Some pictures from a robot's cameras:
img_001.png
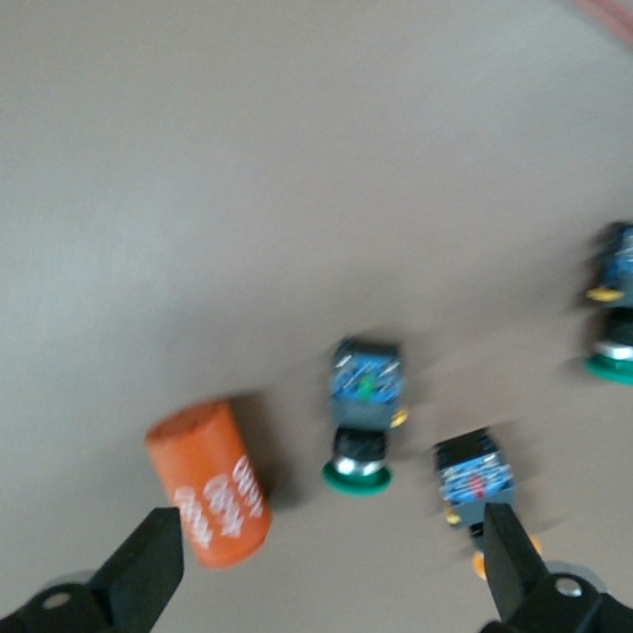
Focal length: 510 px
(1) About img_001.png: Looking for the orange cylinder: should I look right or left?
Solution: left
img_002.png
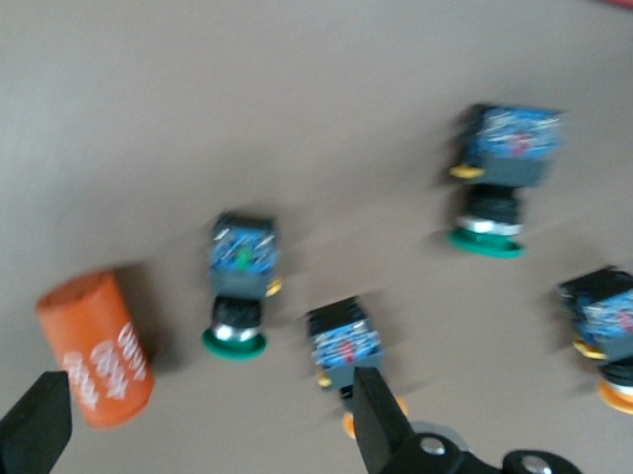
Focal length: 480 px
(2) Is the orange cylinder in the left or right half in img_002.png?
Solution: left
